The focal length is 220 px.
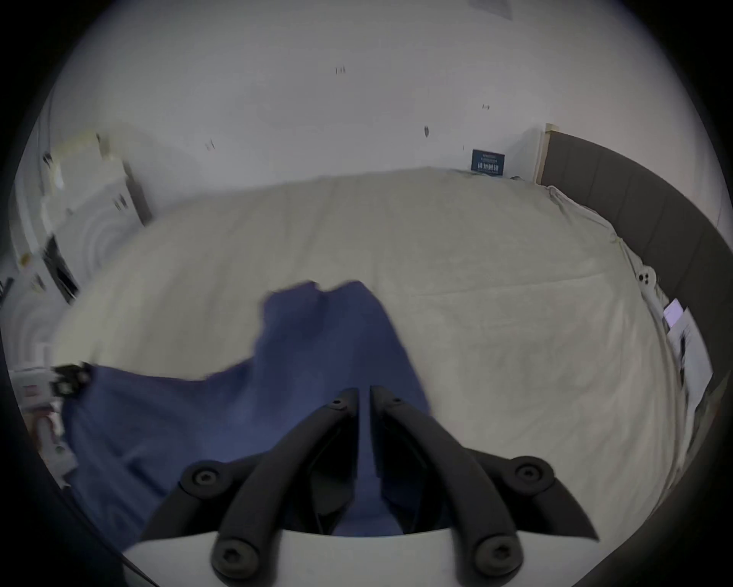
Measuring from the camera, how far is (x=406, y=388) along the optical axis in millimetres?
175

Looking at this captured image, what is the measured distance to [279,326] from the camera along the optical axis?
0.710 feet

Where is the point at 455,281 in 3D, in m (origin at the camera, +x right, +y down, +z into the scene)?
(0.117, -0.017, 0.273)

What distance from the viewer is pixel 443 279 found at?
0.907 ft

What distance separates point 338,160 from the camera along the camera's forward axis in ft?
2.603

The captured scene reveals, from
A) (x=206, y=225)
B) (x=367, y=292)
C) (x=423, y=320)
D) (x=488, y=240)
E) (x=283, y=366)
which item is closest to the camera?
(x=283, y=366)

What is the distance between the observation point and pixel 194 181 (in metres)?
0.773

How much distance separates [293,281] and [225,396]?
6.64 inches

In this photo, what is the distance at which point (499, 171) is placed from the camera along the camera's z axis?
2.623 ft

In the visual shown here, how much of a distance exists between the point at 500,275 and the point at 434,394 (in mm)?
208

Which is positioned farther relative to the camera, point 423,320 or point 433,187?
point 433,187

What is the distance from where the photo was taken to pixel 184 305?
0.257 m

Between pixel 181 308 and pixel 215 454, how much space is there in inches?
8.90

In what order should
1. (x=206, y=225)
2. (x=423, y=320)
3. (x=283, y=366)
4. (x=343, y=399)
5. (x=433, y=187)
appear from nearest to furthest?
(x=343, y=399), (x=283, y=366), (x=423, y=320), (x=206, y=225), (x=433, y=187)

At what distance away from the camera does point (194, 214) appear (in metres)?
0.595

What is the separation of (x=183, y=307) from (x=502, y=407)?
0.422 m

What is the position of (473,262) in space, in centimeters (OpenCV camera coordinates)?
(16.0, -4.7, 30.0)

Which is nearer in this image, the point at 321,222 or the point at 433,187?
the point at 321,222

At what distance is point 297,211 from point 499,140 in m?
0.939

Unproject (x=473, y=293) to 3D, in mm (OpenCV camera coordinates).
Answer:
(135, -1, 256)

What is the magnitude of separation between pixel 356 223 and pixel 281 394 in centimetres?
33.0

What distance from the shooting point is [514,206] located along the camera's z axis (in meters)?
0.472

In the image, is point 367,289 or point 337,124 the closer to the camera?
point 367,289
